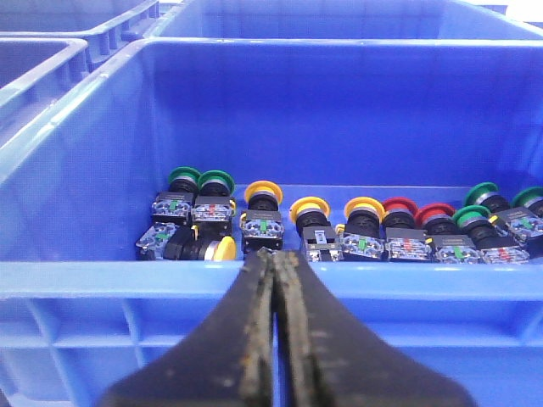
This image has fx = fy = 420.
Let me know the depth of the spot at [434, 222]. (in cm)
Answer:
37.6 cm
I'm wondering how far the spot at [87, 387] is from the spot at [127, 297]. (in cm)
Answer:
6.3 cm
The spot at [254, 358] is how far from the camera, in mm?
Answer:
64 mm
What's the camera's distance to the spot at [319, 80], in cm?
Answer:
40.4 cm
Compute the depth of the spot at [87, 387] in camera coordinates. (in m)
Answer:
0.163 m
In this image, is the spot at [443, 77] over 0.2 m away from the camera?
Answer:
yes
